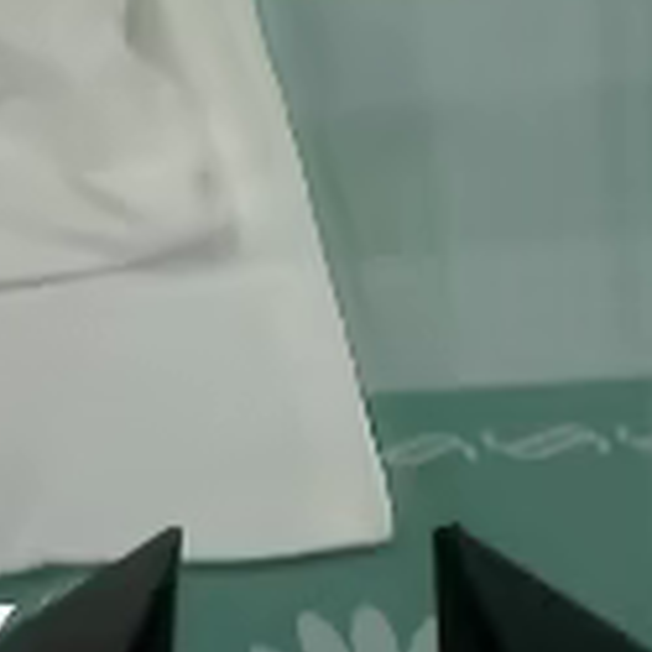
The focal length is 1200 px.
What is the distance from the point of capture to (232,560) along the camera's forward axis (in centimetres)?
38.2

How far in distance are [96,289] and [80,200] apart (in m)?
0.03

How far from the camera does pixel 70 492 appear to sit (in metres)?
0.38

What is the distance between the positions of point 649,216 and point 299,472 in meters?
0.13

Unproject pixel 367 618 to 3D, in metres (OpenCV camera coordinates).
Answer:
(0.013, 0.093, 0.380)

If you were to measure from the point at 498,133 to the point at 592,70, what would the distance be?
28 millimetres

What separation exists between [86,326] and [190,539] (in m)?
0.08

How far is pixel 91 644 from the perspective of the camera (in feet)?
0.47

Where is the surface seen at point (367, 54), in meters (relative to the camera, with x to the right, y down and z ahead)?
(0.011, -0.071, 0.311)

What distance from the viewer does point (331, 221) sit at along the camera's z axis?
33.1cm

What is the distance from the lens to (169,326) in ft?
1.16

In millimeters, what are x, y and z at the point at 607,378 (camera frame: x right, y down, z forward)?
(79, 15, 336)

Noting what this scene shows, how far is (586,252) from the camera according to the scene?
323 mm

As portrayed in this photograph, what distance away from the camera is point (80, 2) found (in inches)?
12.49

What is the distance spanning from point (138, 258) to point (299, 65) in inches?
2.93

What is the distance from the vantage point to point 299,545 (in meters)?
0.37

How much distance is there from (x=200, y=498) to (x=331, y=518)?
42 mm

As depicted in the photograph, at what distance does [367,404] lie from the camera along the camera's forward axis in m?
0.35
